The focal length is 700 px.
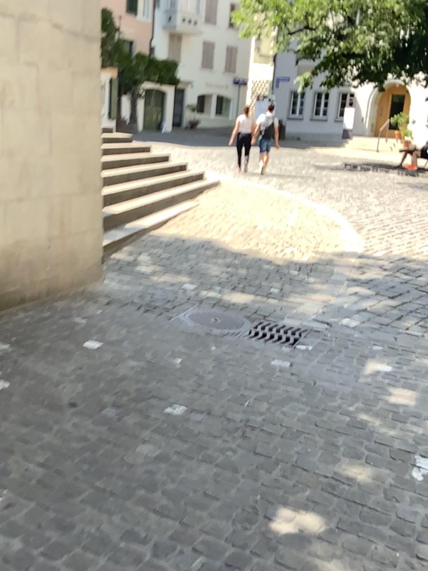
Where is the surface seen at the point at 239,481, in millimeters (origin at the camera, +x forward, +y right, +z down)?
(2780, 99, 780)

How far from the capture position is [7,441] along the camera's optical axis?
2.86 metres

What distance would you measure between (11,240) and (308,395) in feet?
7.32

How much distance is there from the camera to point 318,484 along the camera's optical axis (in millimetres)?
2824

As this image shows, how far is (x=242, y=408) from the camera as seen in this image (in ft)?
11.5

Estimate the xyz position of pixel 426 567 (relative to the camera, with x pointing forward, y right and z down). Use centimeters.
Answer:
(236, 72, 95)

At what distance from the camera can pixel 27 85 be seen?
4.68 meters

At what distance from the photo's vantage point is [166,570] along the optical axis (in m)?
2.18

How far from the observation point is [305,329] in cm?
497

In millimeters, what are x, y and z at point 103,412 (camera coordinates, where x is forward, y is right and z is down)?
(3257, -516, 593)

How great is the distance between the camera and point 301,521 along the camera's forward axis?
2551mm

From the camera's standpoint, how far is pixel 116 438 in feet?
9.88

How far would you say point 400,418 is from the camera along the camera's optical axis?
140 inches
